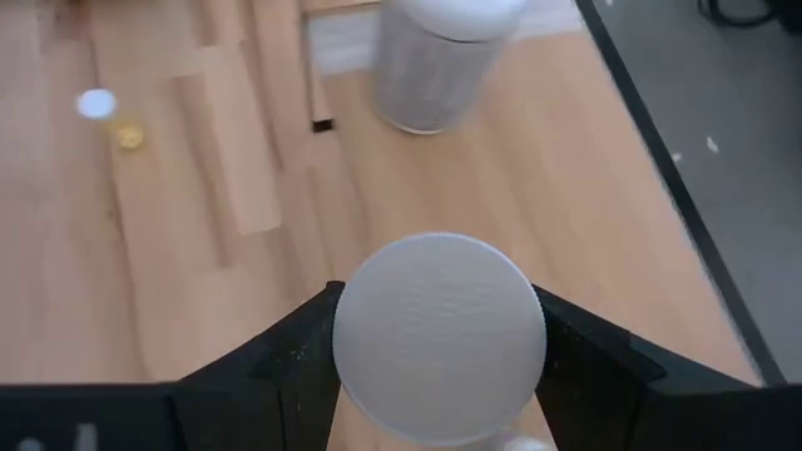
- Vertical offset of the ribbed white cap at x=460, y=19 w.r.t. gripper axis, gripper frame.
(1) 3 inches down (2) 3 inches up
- 2
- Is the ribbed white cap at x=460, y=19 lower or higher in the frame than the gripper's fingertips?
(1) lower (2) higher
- 2
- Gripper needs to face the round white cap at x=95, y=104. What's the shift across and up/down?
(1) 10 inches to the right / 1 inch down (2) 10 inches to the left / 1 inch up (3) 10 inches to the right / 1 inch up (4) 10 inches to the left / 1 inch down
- 2
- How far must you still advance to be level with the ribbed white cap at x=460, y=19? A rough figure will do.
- 3 inches.
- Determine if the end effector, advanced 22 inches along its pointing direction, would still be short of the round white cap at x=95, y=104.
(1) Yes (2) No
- 2
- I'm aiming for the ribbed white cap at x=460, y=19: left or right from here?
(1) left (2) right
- 2
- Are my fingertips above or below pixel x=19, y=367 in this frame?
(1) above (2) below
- 1
